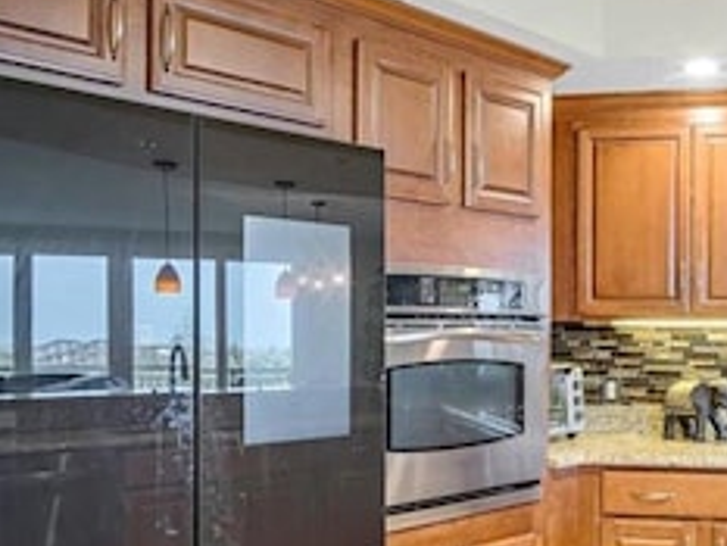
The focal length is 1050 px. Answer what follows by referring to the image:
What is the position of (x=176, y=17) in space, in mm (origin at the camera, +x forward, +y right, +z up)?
(2545, -398, 572)

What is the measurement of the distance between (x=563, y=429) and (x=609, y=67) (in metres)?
1.34

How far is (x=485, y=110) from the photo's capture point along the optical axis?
3.28 meters

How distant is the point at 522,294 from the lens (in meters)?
3.35

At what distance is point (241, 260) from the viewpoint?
223cm

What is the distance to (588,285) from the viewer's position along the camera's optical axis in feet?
12.9

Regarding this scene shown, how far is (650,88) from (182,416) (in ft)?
7.79

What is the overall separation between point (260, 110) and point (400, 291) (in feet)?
2.10

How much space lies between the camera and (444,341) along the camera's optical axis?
3056 millimetres

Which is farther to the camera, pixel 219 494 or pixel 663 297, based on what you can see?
pixel 663 297

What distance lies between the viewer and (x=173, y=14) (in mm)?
2539

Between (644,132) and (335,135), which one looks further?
(644,132)

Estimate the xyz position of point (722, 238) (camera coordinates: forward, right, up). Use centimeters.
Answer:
(373, 132, 13)

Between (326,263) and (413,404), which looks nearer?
(326,263)

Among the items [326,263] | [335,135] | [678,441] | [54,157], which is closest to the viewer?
[54,157]

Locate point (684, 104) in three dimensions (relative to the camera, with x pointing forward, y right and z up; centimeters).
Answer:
(380, 120, 63)

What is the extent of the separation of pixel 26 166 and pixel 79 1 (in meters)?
0.58

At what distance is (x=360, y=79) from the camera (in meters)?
2.93

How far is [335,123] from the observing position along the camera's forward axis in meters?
2.87

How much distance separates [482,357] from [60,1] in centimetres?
148

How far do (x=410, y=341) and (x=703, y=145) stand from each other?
153 centimetres

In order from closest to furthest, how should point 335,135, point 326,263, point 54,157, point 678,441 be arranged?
point 54,157 → point 326,263 → point 335,135 → point 678,441

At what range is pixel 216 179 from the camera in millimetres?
2197
